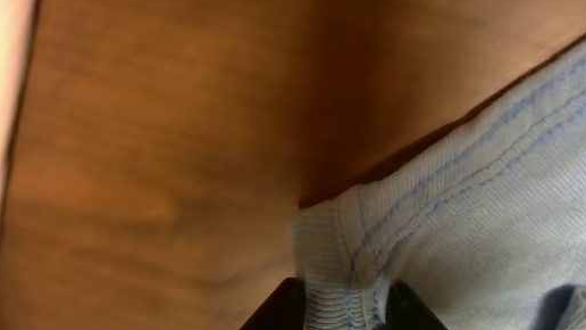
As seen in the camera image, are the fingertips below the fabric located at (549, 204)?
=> Yes.
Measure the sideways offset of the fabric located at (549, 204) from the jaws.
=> Right 46 mm.
